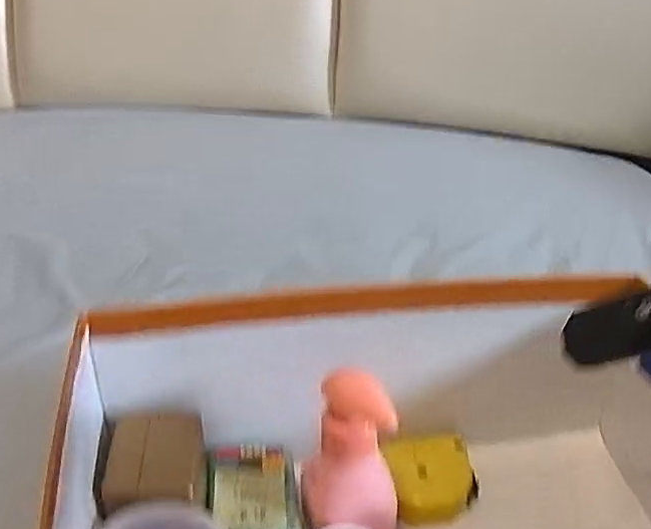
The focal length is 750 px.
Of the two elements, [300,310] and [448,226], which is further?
[448,226]

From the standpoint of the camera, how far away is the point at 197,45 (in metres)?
0.912

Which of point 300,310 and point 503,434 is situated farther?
point 503,434

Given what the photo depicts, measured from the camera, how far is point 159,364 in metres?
0.336

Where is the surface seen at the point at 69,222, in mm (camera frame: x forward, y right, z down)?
(671, -239, -45)

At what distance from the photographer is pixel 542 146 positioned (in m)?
0.896

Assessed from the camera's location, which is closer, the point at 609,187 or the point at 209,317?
the point at 209,317

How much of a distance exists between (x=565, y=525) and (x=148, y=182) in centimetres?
54.2

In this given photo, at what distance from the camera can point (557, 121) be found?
89.5 cm

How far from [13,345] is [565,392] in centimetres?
37.2

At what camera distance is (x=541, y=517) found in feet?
1.188

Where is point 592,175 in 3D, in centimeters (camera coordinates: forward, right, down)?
(82.6, 30.4, -11.0)

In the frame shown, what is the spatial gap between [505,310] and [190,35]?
0.687 m

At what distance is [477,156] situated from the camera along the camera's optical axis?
84.3 centimetres

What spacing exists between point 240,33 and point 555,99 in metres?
0.395

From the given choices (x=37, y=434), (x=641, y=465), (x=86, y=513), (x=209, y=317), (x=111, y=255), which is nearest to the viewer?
(x=86, y=513)

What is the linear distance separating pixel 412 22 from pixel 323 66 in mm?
121

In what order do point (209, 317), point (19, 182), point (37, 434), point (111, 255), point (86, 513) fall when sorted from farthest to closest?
point (19, 182) → point (111, 255) → point (37, 434) → point (209, 317) → point (86, 513)

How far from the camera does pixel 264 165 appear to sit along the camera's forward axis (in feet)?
2.580

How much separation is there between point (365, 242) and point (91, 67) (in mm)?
521

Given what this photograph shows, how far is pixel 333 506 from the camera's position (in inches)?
12.31

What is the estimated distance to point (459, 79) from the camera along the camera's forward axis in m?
0.889

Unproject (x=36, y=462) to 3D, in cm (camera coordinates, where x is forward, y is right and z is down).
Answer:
(39.8, -16.9, 10.7)
